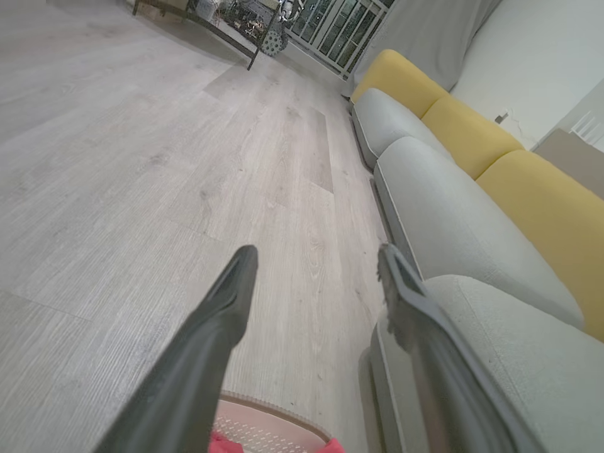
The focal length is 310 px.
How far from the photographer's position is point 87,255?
0.615m

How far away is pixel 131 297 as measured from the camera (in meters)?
0.602

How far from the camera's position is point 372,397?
2.342ft

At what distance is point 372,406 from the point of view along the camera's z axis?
0.696 m

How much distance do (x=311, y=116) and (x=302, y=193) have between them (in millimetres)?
1077

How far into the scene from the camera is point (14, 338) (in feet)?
1.530

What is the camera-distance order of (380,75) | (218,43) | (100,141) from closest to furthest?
1. (100,141)
2. (218,43)
3. (380,75)

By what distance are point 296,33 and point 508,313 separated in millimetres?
3677

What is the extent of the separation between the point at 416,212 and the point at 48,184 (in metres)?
1.142

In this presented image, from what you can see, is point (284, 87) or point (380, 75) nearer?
point (284, 87)

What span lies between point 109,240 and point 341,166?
1.292m

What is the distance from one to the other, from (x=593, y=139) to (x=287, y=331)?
2.339 meters

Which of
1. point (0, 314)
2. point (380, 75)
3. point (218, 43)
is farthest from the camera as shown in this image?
point (380, 75)

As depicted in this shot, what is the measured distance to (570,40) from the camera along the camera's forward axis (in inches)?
76.05

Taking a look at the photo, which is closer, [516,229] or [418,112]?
[516,229]

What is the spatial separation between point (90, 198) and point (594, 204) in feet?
5.745

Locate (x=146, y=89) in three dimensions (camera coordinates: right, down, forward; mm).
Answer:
(-593, -522, 1186)

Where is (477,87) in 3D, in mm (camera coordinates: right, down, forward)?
(1624, -1294, 2677)

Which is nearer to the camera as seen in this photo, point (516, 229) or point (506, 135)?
point (516, 229)

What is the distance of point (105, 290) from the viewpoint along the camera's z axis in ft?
1.924

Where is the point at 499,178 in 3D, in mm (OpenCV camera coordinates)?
(1117, -269, 1643)

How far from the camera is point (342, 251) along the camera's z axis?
110.0 centimetres

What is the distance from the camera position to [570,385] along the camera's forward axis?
0.470 metres
